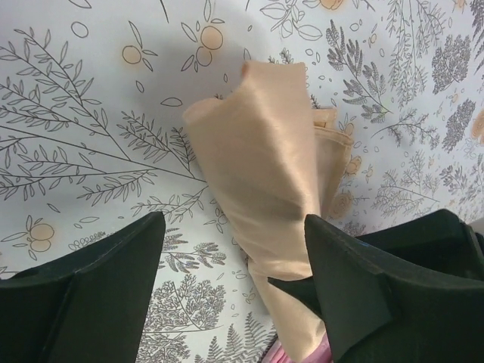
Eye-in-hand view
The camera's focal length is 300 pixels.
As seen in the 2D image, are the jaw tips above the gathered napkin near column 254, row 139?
no

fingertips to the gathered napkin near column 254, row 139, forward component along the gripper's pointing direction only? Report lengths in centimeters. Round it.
2 centimeters

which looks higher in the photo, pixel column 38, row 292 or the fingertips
the fingertips

